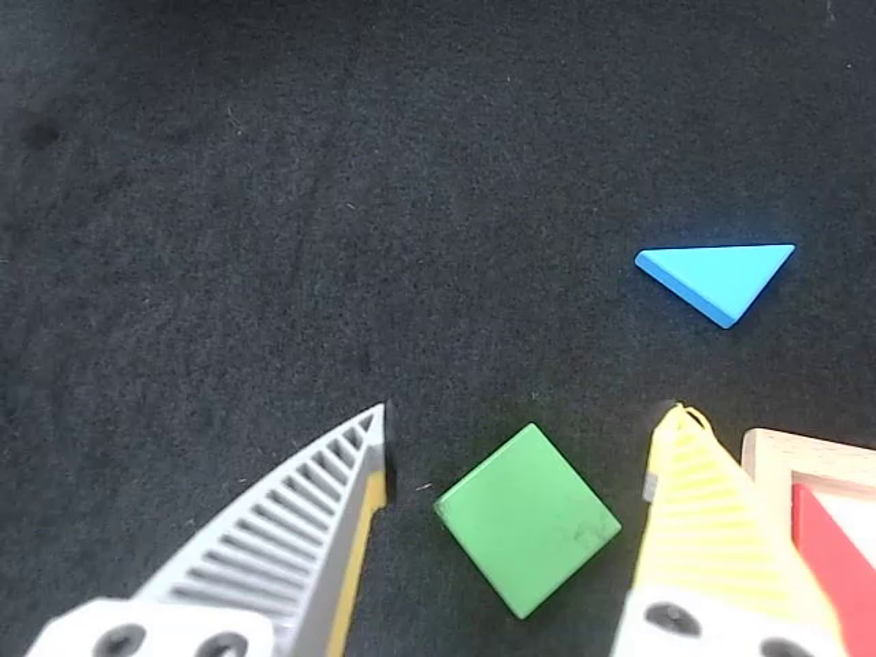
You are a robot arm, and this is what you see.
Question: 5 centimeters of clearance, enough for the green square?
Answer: Yep.

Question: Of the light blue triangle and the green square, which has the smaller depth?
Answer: Should be the green square.

